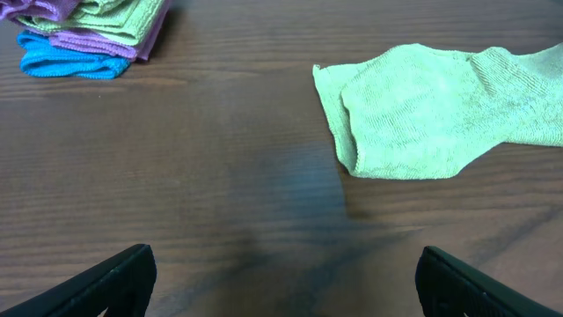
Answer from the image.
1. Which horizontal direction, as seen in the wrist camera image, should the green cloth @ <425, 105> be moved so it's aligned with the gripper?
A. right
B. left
B. left
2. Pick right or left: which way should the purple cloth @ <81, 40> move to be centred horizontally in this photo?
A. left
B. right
B. right
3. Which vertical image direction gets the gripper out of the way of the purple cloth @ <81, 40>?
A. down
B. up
A. down
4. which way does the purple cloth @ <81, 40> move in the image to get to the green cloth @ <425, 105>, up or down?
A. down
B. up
A. down
